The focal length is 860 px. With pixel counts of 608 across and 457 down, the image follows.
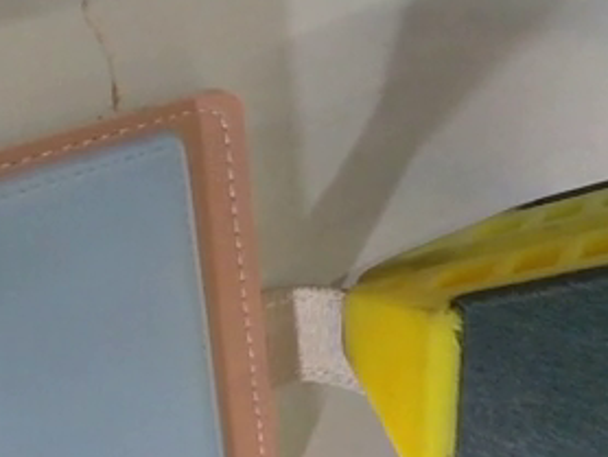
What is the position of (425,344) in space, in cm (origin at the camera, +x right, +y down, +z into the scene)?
(1.8, 1.7, 12.7)

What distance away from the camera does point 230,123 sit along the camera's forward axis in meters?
0.14

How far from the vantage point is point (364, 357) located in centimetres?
14.9

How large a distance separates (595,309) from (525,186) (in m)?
0.11

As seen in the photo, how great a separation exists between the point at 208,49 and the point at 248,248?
0.04 metres

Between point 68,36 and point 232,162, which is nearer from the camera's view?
point 68,36

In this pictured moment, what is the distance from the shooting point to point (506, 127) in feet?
0.68

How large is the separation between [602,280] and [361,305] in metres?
0.05

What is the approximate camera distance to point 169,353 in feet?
0.44

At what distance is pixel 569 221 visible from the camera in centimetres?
14.5

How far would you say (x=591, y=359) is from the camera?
0.379 ft

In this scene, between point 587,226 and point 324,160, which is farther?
point 324,160

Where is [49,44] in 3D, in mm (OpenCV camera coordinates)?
(-35, -25, 119)

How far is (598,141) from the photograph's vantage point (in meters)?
0.24

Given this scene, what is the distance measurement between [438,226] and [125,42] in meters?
0.09

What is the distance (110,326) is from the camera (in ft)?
0.41

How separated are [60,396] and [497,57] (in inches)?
4.96

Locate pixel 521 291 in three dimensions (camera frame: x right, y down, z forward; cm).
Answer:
(3.0, 0.9, 11.8)

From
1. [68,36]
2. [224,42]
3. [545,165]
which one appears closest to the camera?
[68,36]

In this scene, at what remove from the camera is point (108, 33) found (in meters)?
0.12

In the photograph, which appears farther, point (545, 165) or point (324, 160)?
point (545, 165)

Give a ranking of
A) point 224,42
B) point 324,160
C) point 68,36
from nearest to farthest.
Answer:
point 68,36 → point 224,42 → point 324,160
